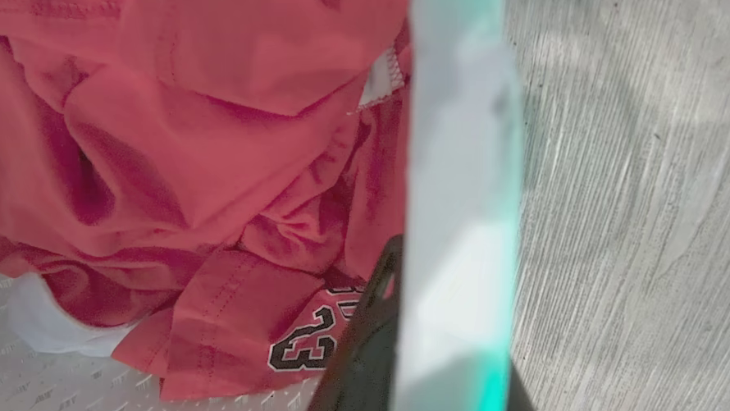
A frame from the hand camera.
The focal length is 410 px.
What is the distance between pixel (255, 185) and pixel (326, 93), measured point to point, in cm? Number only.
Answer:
5.3
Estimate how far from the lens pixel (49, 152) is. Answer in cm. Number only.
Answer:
18.5
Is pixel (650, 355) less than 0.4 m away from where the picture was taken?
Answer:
yes
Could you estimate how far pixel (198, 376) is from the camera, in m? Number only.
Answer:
0.217
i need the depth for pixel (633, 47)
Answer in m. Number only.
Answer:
0.166
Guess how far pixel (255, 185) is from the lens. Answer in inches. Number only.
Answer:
7.1
